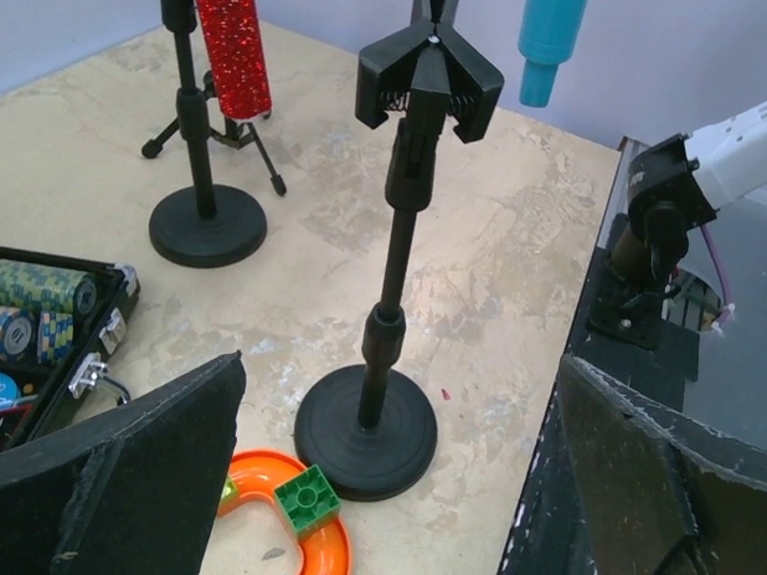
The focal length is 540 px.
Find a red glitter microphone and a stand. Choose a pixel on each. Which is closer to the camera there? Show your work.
Red glitter microphone: pixel (247, 68), depth ≈ 38.1 cm
Stand: pixel (206, 220), depth ≈ 51.7 cm
Comparison: 38.1 < 51.7
Closer to the camera: red glitter microphone
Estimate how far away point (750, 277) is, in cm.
61.9
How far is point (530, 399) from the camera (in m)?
0.46
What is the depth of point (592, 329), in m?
0.52
